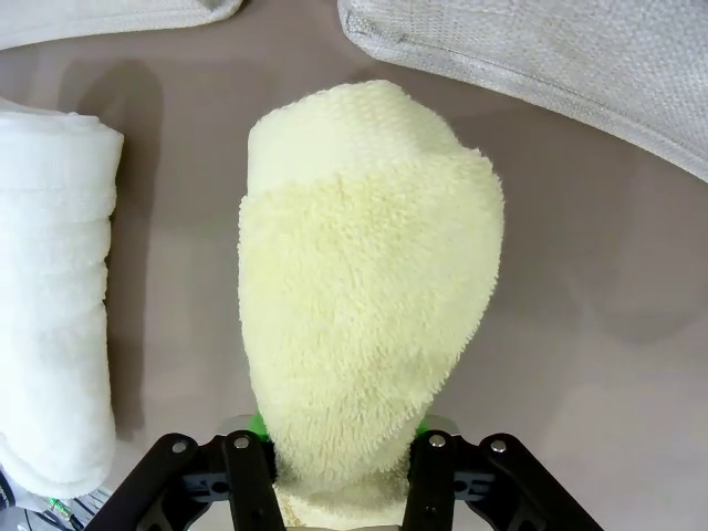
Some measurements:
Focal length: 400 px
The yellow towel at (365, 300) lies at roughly 8 centimeters from the camera.
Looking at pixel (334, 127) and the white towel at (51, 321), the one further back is the white towel at (51, 321).
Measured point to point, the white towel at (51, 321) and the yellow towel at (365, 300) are 14 centimeters apart.
